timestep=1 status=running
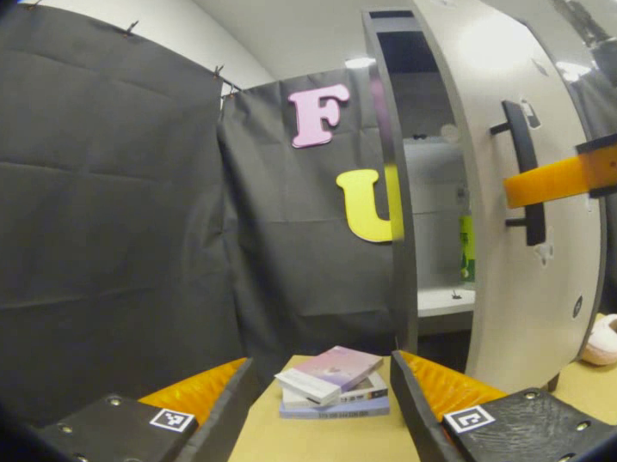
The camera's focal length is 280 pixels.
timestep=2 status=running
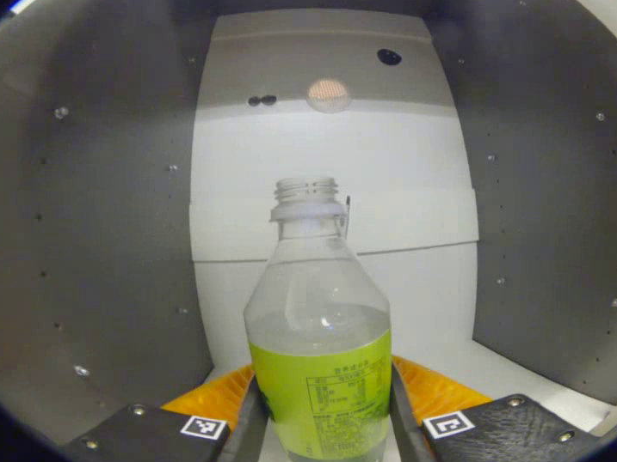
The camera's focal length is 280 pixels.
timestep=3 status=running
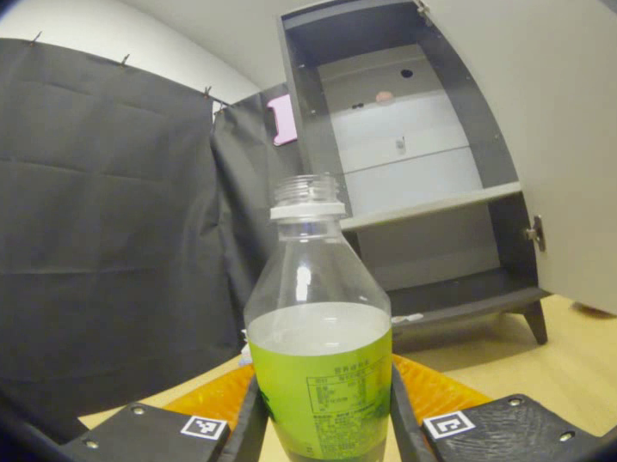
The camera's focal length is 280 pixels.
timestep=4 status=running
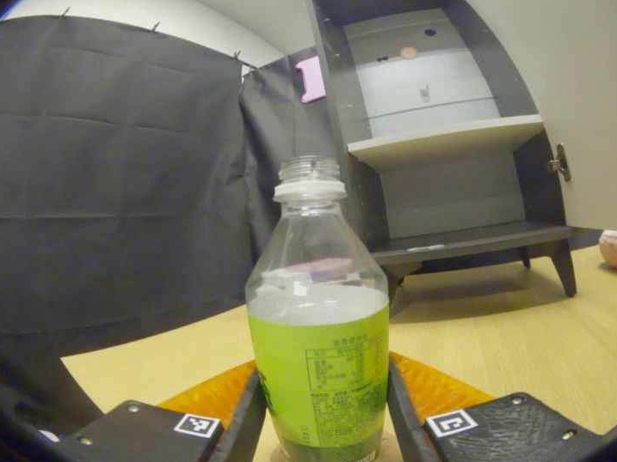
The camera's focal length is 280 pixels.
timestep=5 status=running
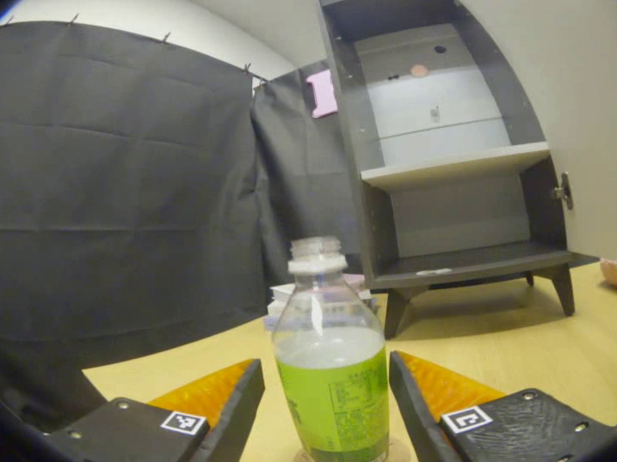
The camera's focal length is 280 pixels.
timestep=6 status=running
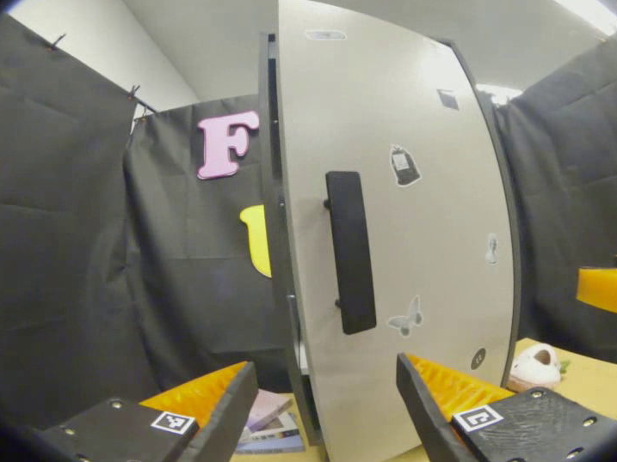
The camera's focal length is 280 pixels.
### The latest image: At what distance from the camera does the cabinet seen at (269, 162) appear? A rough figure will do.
37 centimetres

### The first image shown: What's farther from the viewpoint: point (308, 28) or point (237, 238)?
Point (308, 28)

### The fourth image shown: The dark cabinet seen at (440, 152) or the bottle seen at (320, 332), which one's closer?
The bottle

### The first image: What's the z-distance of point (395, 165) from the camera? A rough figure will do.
40 centimetres

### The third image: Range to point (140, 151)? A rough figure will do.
101 centimetres

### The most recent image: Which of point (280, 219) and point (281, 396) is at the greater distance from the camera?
Point (281, 396)

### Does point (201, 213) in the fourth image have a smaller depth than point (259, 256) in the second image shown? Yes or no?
No

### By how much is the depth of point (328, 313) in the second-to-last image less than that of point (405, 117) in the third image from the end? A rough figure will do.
55 centimetres

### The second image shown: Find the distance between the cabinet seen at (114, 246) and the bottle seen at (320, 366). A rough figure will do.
17 centimetres

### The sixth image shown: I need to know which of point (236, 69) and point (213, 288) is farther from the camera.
Point (236, 69)

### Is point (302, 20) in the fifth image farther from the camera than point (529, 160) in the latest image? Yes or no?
Yes

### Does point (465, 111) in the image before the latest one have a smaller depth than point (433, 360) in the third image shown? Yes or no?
No

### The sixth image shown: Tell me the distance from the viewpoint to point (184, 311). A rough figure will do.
93 centimetres

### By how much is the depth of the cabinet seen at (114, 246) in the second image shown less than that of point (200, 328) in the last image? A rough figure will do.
75 centimetres

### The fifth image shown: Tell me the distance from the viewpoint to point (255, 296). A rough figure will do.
120 centimetres

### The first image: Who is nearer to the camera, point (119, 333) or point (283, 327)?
Point (119, 333)

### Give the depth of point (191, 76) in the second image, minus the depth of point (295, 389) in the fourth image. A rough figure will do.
19 centimetres

